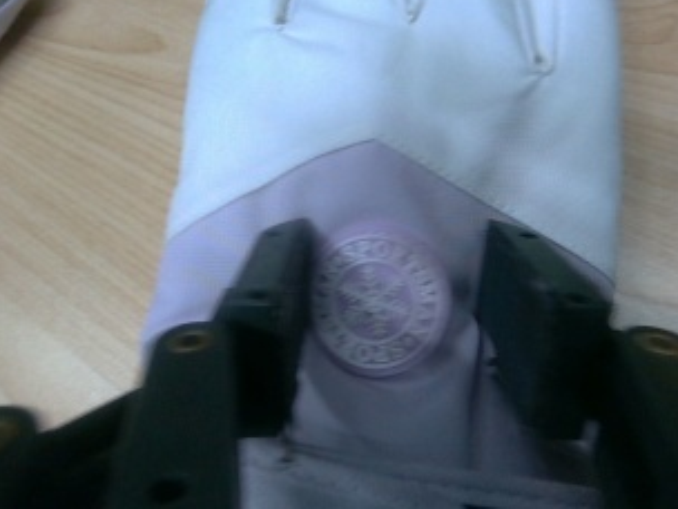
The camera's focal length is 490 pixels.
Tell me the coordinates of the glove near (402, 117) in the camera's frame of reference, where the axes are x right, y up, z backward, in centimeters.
1.1, 2.5, -9.7
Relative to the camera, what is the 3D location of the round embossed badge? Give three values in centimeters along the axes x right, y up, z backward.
0.7, -0.8, -9.3
